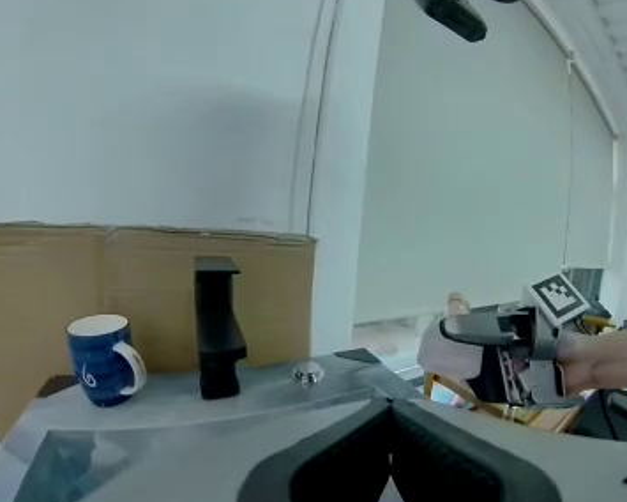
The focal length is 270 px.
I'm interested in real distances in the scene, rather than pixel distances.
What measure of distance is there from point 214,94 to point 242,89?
46 millimetres

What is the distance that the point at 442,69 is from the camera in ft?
2.694

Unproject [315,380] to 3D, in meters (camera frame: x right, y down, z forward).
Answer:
(-0.004, 0.188, 0.367)

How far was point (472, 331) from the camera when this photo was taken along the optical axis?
0.235 metres

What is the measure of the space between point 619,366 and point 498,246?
3.372 feet

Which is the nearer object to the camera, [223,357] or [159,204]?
[223,357]

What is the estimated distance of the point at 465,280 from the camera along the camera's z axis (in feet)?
3.126

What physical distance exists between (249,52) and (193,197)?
262 mm

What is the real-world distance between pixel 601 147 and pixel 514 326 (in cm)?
346.6

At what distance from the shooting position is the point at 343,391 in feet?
1.119

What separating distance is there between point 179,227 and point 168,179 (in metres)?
0.073

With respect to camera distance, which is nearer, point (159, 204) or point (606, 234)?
point (159, 204)

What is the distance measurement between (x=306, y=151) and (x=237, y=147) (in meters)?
0.114

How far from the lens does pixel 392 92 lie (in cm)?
74.4

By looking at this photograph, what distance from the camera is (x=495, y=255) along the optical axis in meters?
1.024

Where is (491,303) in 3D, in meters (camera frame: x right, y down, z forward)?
(0.831, 0.245, 1.049)

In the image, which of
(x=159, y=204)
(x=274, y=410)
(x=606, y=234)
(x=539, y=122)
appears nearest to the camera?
(x=274, y=410)

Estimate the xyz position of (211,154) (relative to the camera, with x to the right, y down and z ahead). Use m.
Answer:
(-0.163, -0.149, 0.415)

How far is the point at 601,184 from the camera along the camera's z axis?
1743 mm

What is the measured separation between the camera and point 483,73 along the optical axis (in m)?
0.916

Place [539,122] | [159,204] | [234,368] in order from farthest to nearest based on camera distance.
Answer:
[539,122] → [159,204] → [234,368]

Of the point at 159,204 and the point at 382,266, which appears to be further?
the point at 382,266

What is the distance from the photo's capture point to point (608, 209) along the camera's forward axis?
6.297ft
